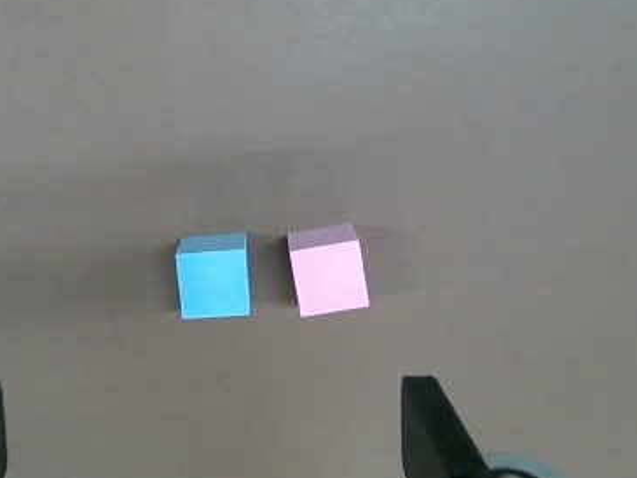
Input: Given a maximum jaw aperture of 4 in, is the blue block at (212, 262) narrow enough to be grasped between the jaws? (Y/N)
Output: Y.
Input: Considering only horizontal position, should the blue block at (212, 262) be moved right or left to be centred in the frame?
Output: Right.
